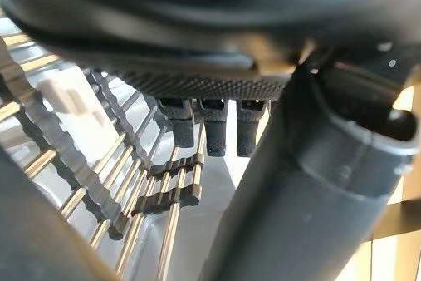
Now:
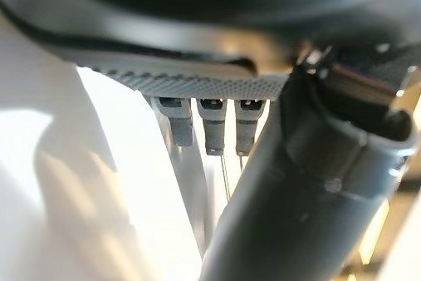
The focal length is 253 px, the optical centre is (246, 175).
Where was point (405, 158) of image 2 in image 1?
on the gripper
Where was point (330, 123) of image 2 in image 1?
on the gripper
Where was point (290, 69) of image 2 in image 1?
on the gripper
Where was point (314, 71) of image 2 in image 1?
on the gripper
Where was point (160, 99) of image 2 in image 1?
on the gripper
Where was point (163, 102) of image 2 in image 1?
on the gripper
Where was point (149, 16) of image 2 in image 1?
on the gripper
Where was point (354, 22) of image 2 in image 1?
on the gripper
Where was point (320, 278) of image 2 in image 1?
on the gripper
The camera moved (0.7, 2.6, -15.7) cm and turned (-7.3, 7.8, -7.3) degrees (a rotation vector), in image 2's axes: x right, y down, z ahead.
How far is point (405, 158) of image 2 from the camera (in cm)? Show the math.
Same point in image 1: it moves with the camera, so can't triangulate
Depth ≈ 5.3 cm
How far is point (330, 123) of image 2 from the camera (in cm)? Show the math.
Same point in image 1: it moves with the camera, so can't triangulate
Depth ≈ 4.8 cm
